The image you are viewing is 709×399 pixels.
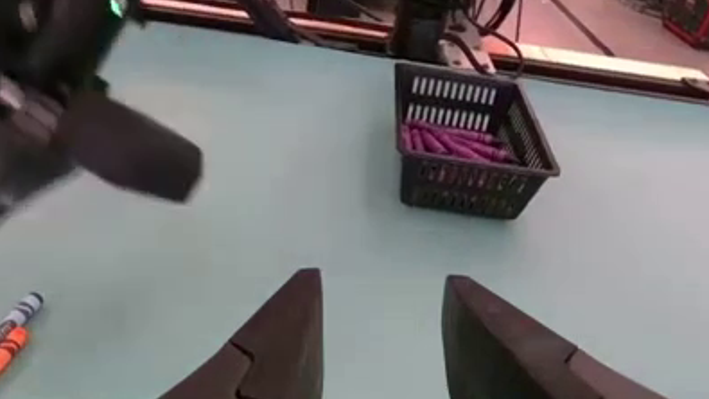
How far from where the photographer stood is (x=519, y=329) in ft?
0.27

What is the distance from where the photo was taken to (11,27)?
22.2 cm

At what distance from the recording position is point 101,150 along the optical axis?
21.6cm

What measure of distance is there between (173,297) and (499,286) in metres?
0.20

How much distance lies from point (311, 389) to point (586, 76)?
683 millimetres

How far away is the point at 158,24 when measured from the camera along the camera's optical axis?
63.6cm

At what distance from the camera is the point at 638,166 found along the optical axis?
535 mm

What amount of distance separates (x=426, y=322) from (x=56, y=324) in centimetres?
20.0

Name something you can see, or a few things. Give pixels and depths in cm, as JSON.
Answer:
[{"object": "black bin", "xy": [474, 142], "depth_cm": 49.7}]

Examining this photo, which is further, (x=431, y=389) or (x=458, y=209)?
(x=458, y=209)

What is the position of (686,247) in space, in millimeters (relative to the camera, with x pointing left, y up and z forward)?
(-250, -36, 442)

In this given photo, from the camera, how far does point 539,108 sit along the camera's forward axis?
0.60 metres

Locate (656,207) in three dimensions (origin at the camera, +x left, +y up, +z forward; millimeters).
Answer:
(-246, -7, 481)

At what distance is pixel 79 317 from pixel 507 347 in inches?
11.11

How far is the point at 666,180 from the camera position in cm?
52.1

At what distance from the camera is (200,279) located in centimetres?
33.6

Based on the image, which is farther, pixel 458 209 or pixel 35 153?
pixel 458 209

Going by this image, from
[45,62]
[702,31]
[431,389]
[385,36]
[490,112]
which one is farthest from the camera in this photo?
[702,31]
